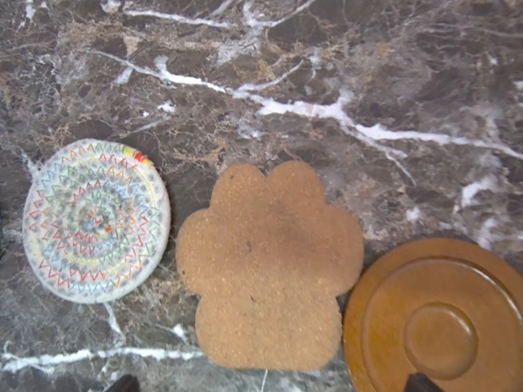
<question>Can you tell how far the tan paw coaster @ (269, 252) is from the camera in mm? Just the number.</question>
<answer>171</answer>
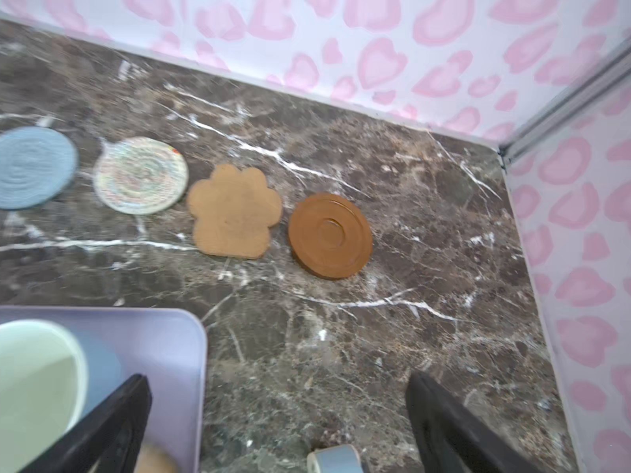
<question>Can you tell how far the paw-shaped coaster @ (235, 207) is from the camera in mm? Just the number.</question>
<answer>330</answer>
